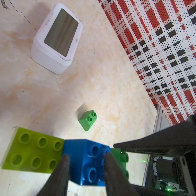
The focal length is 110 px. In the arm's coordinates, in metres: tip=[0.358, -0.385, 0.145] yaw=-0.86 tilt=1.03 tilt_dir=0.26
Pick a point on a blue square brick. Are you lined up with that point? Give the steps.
Blue square brick: at (85, 163)
Where the gripper would land if lowered vertically: (86, 159)
Offset right in the picture ~ -0.004 m
Offset up in the picture ~ -0.002 m
Picture right, in the arm's axes = (cos(yaw), sin(yaw)) = (cos(-0.86), sin(-0.86)) = (0.652, -0.758)
Picture up, in the arm's axes = (-sin(yaw), cos(yaw)) = (0.758, 0.652)
Move = offset right * picture right + offset up * picture up = -0.004 * (0.652, -0.758) + (-0.002) * (0.758, 0.652) = (-0.004, 0.002) m
Goal = tip + move = (0.358, -0.385) + (-0.004, 0.002) = (0.354, -0.383) m
Length of the move = sqrt((-0.004)**2 + 0.002**2) = 0.004 m
Lined up (within 0.02 m)? 0.004 < 0.02, so yes
